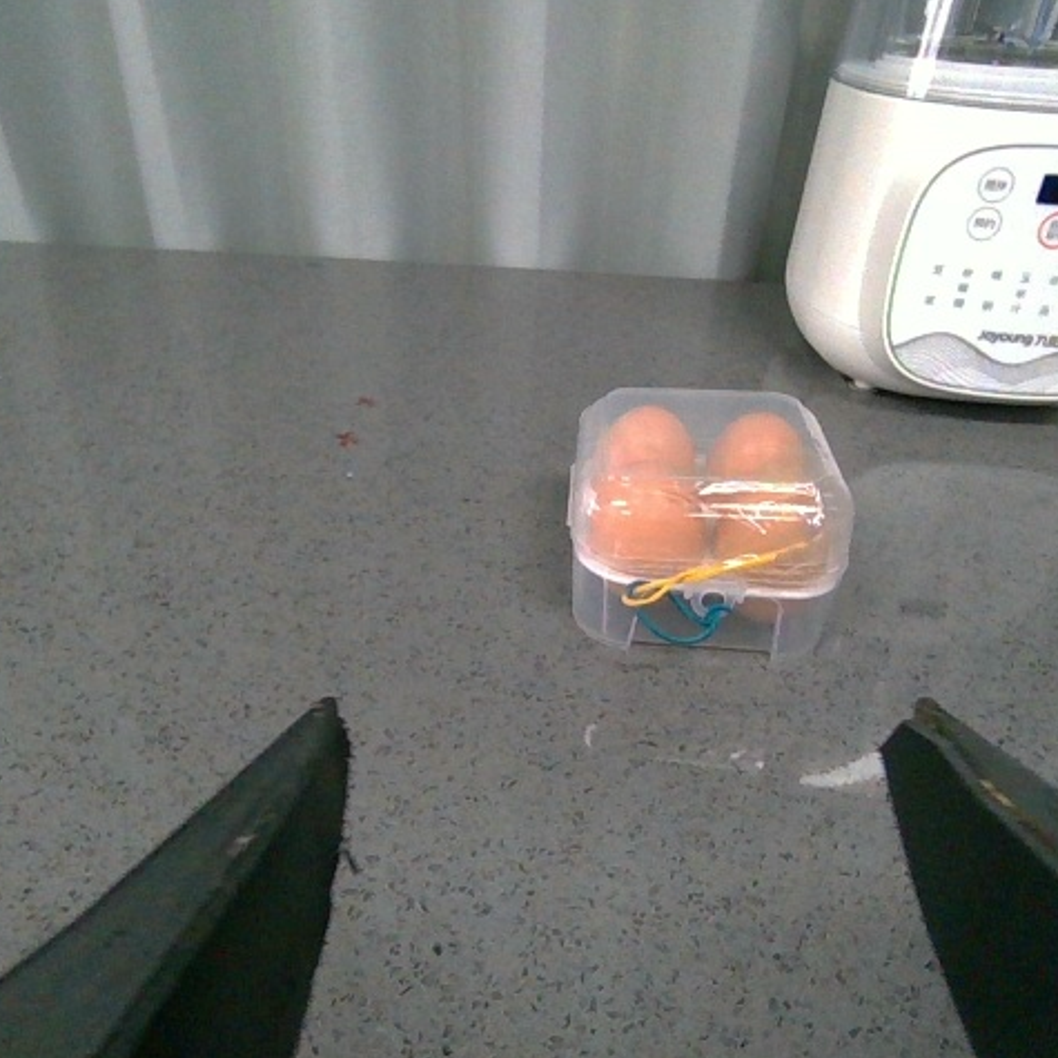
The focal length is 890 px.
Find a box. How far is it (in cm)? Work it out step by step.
Pixel: (707, 502)
Opposite edges: (568, 516), (850, 527)
Size in pixels = √((850 - 568)² + (527 - 516)²) = 282 px
Real size ≈ 9.9 cm
Distance = focal length × real size / size in pixels = 890 × 9.9 / 282 = 31.2 cm
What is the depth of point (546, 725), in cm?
29.2
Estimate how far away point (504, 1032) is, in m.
0.206
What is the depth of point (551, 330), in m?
0.626
